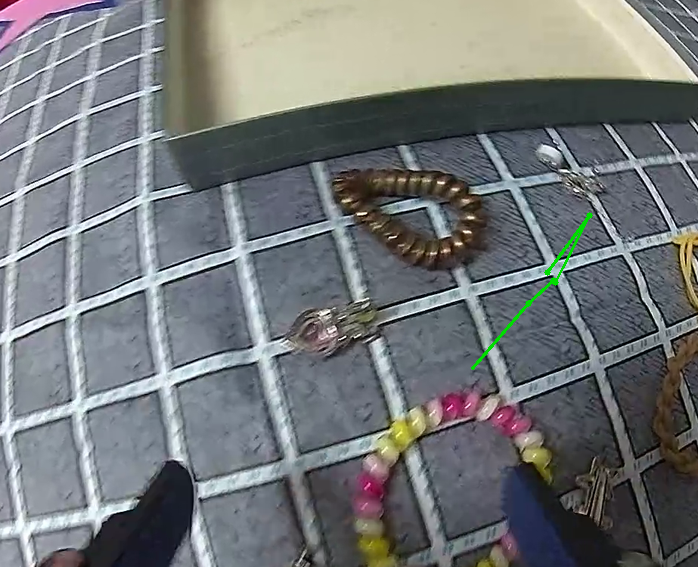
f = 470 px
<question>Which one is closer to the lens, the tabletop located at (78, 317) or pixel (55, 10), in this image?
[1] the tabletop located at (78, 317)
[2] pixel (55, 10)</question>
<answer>[1] the tabletop located at (78, 317)</answer>
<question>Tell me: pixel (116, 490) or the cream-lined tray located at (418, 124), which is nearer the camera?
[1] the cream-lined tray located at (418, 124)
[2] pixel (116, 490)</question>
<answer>[2] pixel (116, 490)</answer>
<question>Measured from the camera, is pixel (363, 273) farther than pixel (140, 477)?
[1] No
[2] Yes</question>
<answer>[2] Yes</answer>
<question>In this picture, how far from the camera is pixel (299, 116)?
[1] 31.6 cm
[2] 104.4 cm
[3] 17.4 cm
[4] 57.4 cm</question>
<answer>[3] 17.4 cm</answer>
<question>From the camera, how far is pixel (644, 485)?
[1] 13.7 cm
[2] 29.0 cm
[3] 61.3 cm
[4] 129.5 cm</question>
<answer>[1] 13.7 cm</answer>
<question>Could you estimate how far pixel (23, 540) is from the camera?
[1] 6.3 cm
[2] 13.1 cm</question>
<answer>[2] 13.1 cm</answer>
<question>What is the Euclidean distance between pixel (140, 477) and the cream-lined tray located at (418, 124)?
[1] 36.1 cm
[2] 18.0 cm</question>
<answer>[2] 18.0 cm</answer>
